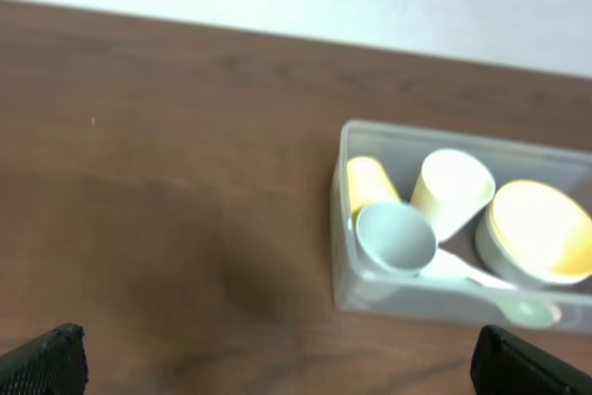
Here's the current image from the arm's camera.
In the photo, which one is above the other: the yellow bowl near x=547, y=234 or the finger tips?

The yellow bowl near x=547, y=234 appears above the finger tips in the photo.

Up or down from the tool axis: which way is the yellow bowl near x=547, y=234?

Move the gripper down.

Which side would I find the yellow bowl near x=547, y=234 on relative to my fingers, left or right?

My answer: right.

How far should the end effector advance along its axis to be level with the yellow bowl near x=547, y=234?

It's 0.305 m.

